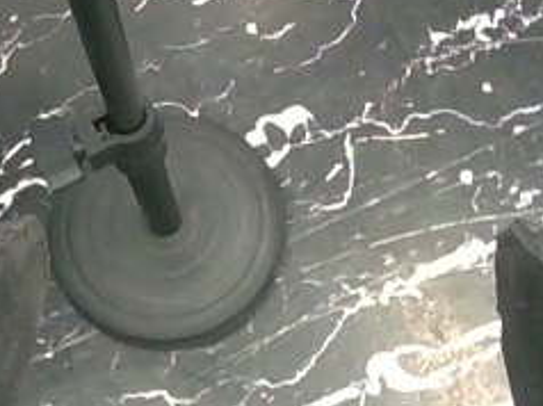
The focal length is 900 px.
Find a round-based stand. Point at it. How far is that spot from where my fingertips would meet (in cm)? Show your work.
Where the fingertips would meet: pixel (266, 242), depth: about 14.9 cm
Round-based stand: pixel (190, 286), depth: about 43.4 cm
Forward = object depth - fingertip depth = 43.4 - 14.9 = 28.5 cm
Right of the fingertips: about -3.9 cm
Down from the fingertips: about 5.9 cm
Total distance = sqrt(forward^2 + right^2 + down^2) = sqrt(28.5^2 + (-3.9)^2 + 5.9^2) = 29.4 cm
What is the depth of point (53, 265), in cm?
44.4
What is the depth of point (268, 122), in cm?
46.0
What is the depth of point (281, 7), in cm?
48.2
